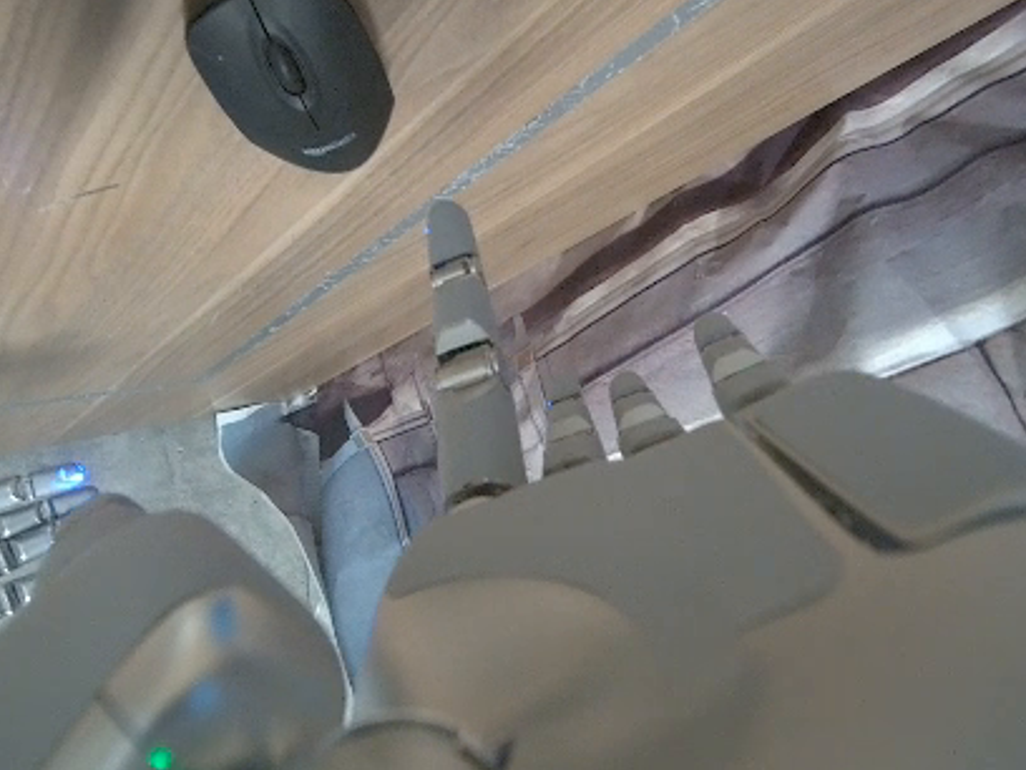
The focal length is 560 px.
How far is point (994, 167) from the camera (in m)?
0.428
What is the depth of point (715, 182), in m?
0.538
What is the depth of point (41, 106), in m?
0.201
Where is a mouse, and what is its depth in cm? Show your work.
Location: (277, 39)
Edges: (222, 104), (360, 26)
Apparent size = √((360 - 222)² + (104 - 26)²) = 159 px
True size ≈ 5.5 cm
Depth = focal length · true size / apparent size = 560 · 5.5 / 159 = 19.4 cm
